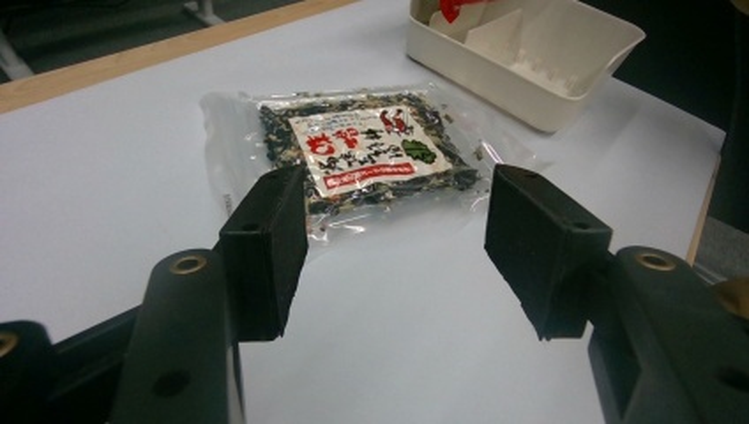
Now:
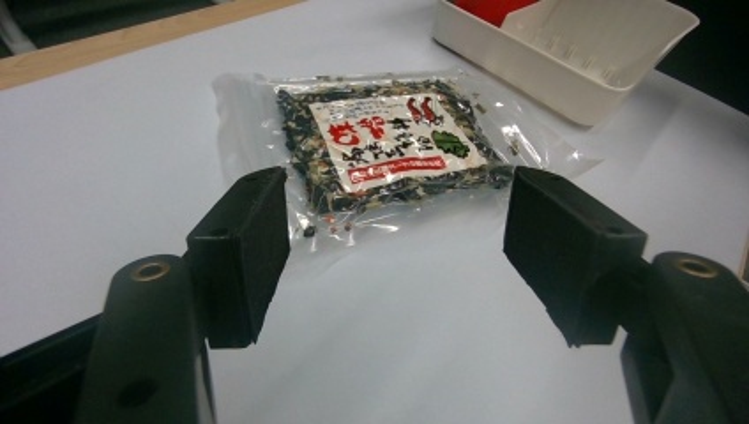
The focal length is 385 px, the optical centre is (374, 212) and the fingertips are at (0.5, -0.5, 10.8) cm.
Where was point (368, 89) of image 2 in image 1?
[344, 103]
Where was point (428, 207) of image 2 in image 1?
[397, 209]
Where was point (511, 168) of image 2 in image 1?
[475, 171]
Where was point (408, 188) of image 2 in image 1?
[379, 191]
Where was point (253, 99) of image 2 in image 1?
[238, 115]
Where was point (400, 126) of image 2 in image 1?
[372, 136]
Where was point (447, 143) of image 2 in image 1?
[416, 151]
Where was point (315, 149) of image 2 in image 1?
[293, 159]
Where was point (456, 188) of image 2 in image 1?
[423, 191]
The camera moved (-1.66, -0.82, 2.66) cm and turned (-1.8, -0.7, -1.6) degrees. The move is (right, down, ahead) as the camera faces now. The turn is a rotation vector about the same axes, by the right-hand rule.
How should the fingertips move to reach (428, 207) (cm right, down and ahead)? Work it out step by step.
Match in image 1: (397, 209)
Lens distortion: small
Without the rotation = (397, 209) rotated by (1.8, 0.7, 1.6) degrees = (402, 198)
Shift in x = 402 - 428 = -26 px
Pixels from centre = 402 - 374 = 28 px
Depth = (focal length · move right - pixels from centre · move ahead) / shift = (385 · (-1.66) - 28 · 2.66) / (-26) = (-639.1 - 74.48) / (-26) = -713.58 / (-26) = 27.4 cm
Right of the camera = (x - centre x) · depth / focal length = (428 - 374) · 27.4 / 385 = 3.8 cm
Down from the camera = (y - centre y) · depth / focal length = (207 - 212) · 27.4 / 385 = -0.4 cm
From the fingertips = (right, down, depth) - fingertips = (3.8, -0.4, 27.4) - (0.5, -0.5, 10.8) = (3.3, 0.1, 16.6) cm
Between the fingers? no
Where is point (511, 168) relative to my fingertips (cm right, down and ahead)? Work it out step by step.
Match in image 1: (475, 171)
Lens distortion: small
Without the rotation = (475, 171) rotated by (1.8, 0.7, 1.6) degrees = (482, 161)
Shift in x = 482 - 511 = -29 px
Pixels from centre = 482 - 374 = 108 px
Depth = (focal length · move right - pixels from centre · move ahead) / shift = (385 · (-1.66) - 108 · 2.66) / (-29) = (-639.1 - 287.28) / (-29) = -926.38 / (-29) = 31.9 cm
Right of the camera = (x - centre x) · depth / focal length = (511 - 374) · 31.9 / 385 = 11.4 cm
Down from the camera = (y - centre y) · depth / focal length = (168 - 212) · 31.9 / 385 = -3.6 cm
From the fingertips = (right, down, depth) - fingertips = (11.4, -3.6, 31.9) - (0.5, -0.5, 10.8) = (10.9, -3.1, 21.1) cm
Between the fingers? no
